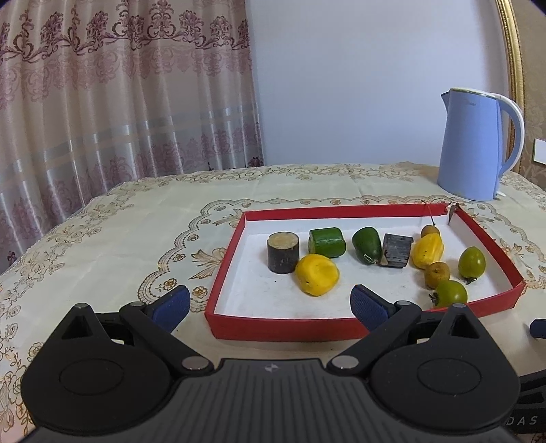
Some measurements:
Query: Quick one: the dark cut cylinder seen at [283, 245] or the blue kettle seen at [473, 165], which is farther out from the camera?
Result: The blue kettle.
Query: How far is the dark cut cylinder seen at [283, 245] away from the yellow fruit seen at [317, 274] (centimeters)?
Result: Straight line: 4.9cm.
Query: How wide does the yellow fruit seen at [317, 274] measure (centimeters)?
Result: That'd be about 4.1cm.
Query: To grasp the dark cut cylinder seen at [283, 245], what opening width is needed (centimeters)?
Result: Somewhere near 3.3cm.
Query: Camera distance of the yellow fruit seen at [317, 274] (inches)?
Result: Approximately 9.4in.
